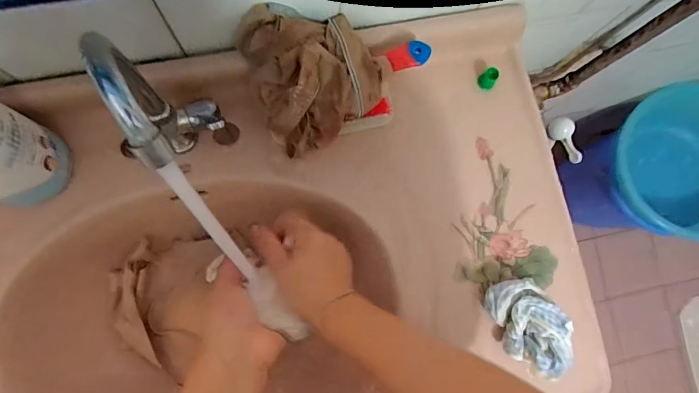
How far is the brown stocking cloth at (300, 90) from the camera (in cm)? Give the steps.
Edges: (259, 3), (329, 142)
Physical size ≈ 14.6 cm
Size in the image = √((329 − 259)² + (142 − 3)²) = 156 px
Focal length ≈ 390 px
Depth = focal length × physical size / size in the image = 390 × 14.6 / 156 = 36.5 cm
